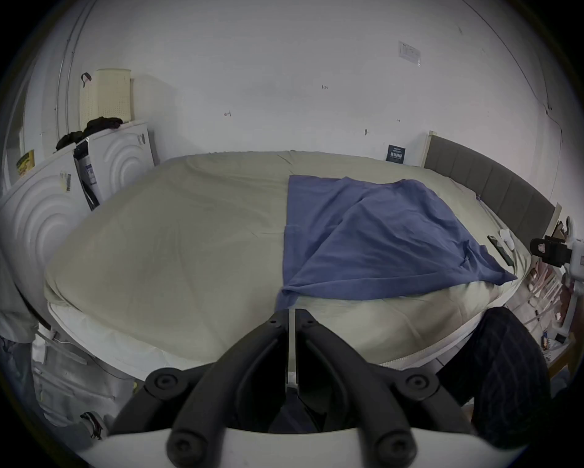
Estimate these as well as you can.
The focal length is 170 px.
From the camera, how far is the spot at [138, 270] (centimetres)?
Maybe 24.6 cm.
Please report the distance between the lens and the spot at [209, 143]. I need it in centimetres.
Close to 105.2 cm.
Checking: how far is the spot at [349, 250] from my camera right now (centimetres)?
The depth is 30.8 cm.
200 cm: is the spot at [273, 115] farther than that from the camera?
no
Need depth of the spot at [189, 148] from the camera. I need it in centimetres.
Approximately 105.4 cm.
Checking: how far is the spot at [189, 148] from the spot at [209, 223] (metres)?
Close to 1.076 m.
